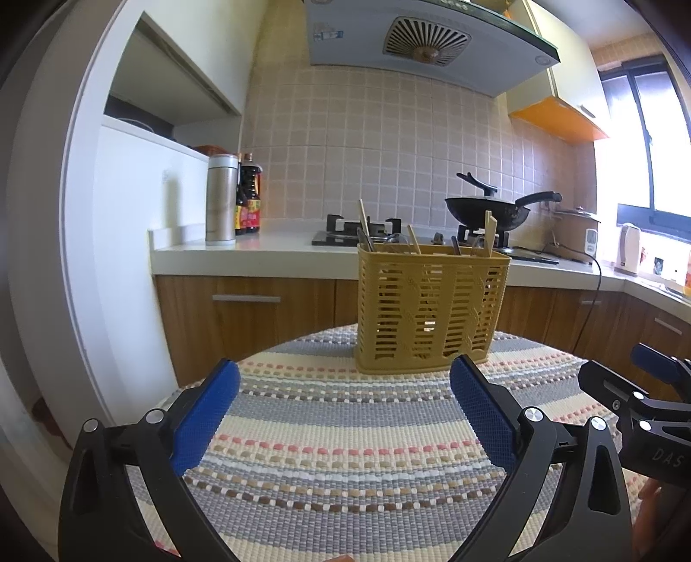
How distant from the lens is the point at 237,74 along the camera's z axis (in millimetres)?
705

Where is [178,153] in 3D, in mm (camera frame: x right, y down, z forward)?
(-407, -324, 495)

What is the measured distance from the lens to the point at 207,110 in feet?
2.519

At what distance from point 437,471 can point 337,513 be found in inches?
3.38

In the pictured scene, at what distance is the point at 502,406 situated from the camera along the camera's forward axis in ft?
0.230

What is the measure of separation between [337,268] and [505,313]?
413mm

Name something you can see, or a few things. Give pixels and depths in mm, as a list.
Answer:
- round counter [345,454]: 190 mm

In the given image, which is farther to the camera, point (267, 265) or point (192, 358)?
point (192, 358)

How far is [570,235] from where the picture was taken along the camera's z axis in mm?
873

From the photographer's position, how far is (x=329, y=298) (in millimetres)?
509

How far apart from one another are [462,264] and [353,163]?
2.814ft

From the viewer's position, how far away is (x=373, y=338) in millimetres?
294

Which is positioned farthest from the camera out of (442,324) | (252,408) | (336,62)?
(336,62)

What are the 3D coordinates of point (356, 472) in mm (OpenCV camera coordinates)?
(9, 145, 171)

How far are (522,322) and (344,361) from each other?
511 millimetres

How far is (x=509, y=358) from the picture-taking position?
321mm

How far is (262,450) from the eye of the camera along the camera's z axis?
0.611 feet

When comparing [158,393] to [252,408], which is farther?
[158,393]
